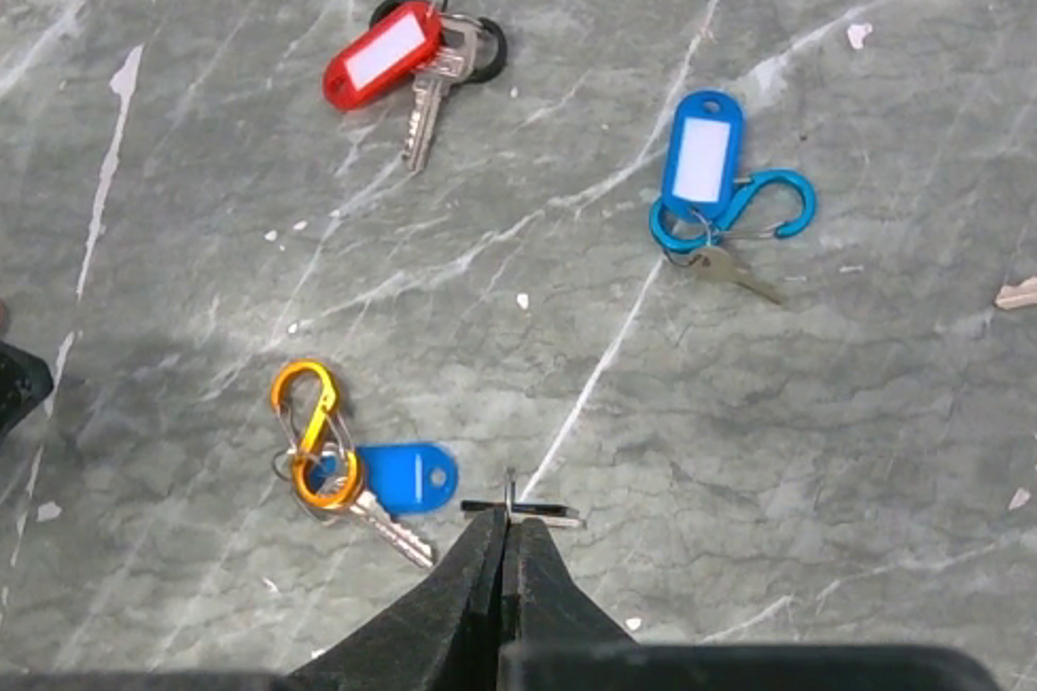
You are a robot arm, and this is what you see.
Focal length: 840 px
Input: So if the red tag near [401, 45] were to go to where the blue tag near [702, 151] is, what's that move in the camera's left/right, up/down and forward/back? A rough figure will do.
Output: 0.10 metres to the right, 0.04 metres down, 0.02 metres back.
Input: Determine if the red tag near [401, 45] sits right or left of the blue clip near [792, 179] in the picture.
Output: Left.
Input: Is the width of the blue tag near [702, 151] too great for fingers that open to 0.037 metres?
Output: No.
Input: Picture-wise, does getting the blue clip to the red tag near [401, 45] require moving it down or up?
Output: Up.
